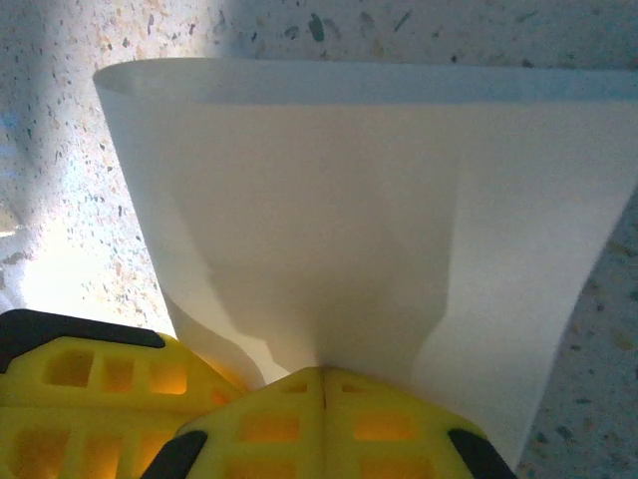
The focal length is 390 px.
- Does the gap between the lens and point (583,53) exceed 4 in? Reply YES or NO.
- NO
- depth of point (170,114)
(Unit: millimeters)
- 90 mm
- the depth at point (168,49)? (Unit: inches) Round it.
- 4 in
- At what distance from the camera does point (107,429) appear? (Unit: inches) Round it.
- 3 in
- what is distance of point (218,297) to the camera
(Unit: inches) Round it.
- 4 in
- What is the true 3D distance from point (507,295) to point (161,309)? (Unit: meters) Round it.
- 0.11 m
